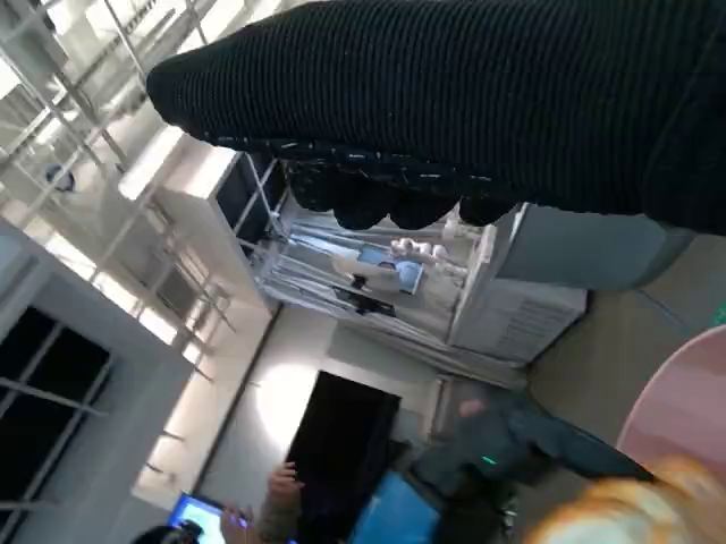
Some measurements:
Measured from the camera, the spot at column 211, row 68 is 9.6 centimeters away.
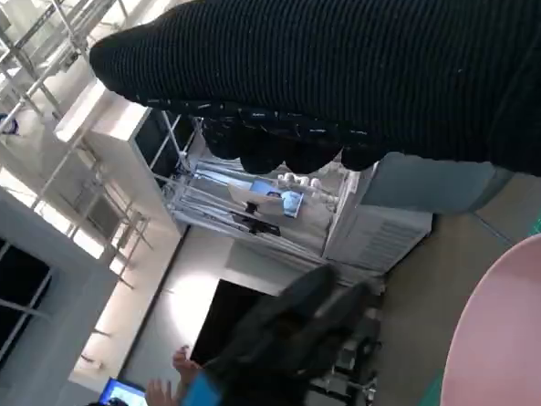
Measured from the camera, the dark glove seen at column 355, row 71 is 8.6 centimeters away.
